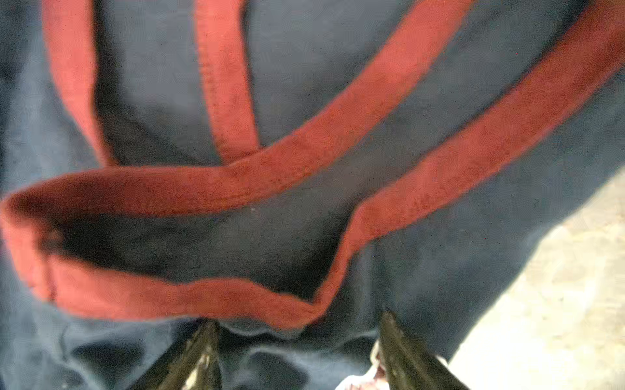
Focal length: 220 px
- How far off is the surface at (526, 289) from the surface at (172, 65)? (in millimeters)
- approximately 161 mm
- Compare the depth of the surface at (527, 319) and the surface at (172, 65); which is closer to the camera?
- the surface at (172, 65)
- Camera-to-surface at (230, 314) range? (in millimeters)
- approximately 85 mm
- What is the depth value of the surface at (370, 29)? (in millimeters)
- approximately 74 mm
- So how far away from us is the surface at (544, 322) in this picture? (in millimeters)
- approximately 96 mm
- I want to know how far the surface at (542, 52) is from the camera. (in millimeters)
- approximately 77 mm
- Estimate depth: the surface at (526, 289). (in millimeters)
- approximately 93 mm
